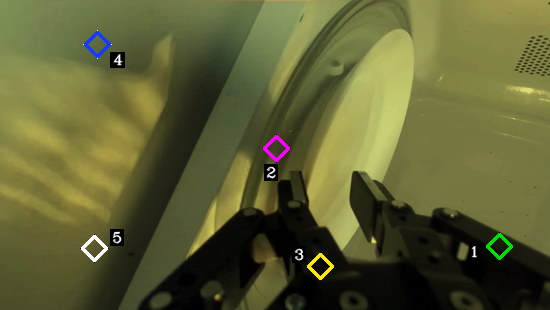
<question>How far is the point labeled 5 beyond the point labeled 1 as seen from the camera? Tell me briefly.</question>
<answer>The point labeled 5 sits 4.9 centimetres further back.</answer>
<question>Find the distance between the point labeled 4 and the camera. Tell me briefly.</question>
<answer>Depth: 11.8 centimetres.</answer>
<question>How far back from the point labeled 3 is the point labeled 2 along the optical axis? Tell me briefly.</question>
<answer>My estimate is 7.7 centimetres.</answer>
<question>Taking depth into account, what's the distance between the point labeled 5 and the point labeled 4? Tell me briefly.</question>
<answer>Close to 9.7 centimetres.</answer>
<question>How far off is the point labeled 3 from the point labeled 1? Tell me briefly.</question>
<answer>Approximately 6.4 centimetres.</answer>
